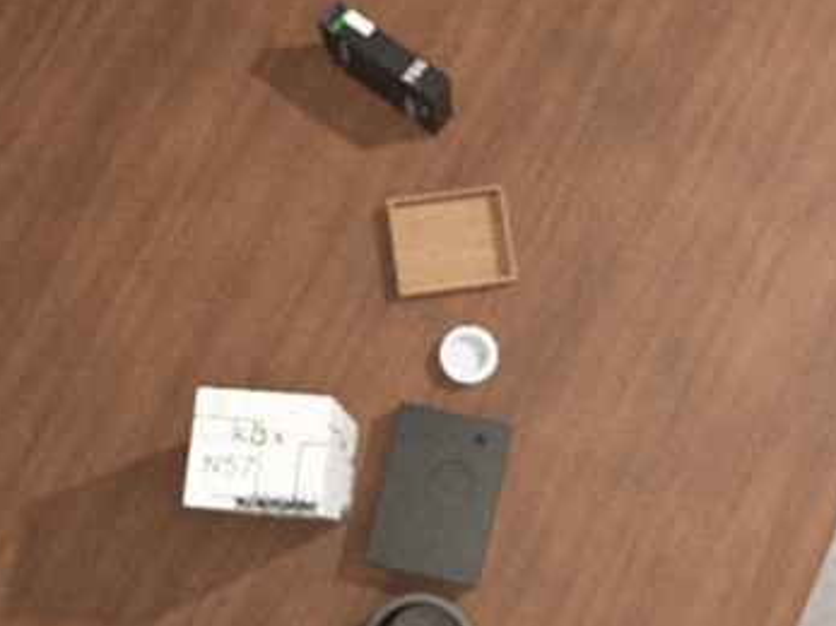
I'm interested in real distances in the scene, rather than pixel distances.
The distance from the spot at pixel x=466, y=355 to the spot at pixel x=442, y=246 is 0.068 m.
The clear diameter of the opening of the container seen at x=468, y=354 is 0.024 m.
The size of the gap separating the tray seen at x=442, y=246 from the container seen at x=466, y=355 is 0.024 m.
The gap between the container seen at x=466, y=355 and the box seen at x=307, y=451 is 0.060 m.
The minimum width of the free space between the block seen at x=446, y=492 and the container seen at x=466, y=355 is 0.020 m.
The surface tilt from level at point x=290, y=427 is 0°.
